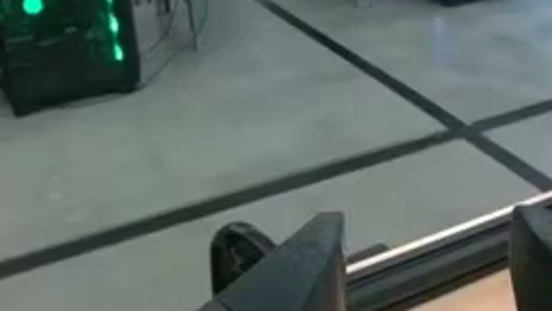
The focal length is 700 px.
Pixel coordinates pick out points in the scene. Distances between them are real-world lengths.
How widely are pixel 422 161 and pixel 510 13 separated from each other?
1562mm

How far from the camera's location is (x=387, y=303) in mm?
335

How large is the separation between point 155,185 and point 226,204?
255 millimetres

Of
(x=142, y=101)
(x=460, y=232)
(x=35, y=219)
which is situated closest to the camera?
(x=460, y=232)

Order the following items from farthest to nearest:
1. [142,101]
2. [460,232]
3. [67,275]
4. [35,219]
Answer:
[142,101] → [35,219] → [67,275] → [460,232]

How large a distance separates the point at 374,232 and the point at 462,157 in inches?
19.22

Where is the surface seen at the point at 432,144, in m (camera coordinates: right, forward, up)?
(0.515, 2.232, 0.036)

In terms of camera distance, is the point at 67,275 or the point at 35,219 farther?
the point at 35,219

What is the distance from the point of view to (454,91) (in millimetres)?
2586

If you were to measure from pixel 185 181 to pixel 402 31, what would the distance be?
1508 millimetres

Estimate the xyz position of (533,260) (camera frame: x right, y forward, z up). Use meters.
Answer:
(0.035, 0.091, -0.014)

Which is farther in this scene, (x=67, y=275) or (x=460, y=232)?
(x=67, y=275)

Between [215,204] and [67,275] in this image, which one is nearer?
[67,275]

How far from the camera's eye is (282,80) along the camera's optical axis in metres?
2.771

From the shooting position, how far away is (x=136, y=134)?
242.3 centimetres

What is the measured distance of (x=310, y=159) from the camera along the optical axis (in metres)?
2.208

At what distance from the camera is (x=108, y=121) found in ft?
8.310

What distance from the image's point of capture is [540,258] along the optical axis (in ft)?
0.293

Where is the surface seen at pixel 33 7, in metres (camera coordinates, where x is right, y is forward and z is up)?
(-0.834, 2.508, 0.519)

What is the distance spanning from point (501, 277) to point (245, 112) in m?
2.201

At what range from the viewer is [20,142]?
7.925ft

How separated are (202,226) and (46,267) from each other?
1.304 feet

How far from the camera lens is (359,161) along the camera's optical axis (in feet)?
7.111
